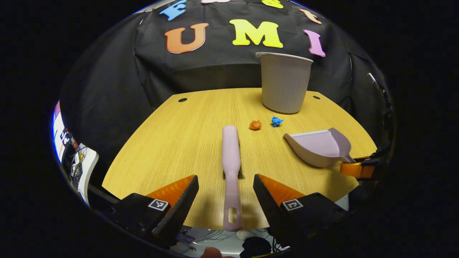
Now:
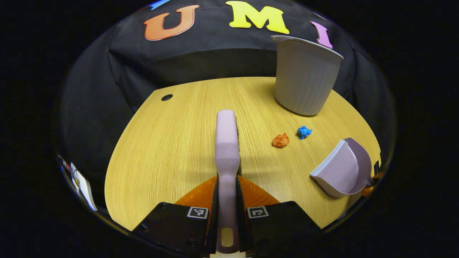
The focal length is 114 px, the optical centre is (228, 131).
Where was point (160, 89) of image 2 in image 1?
[176, 94]
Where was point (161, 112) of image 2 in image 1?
[177, 109]
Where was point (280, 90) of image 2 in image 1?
[265, 95]
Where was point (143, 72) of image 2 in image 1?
[165, 79]
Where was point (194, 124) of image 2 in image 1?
[199, 116]
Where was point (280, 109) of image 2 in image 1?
[264, 109]
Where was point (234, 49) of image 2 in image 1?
[236, 65]
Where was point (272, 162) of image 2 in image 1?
[246, 138]
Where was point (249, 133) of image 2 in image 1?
[234, 122]
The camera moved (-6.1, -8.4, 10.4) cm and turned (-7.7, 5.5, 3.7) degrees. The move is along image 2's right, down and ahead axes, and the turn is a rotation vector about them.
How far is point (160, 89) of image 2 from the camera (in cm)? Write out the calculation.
In image 1: (176, 94)
Lens distortion: too large to triangulate
Depth by eye ≈ 43.4 cm
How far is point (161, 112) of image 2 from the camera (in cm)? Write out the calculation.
In image 1: (177, 109)
Lens distortion: too large to triangulate
Depth by eye ≈ 30.3 cm
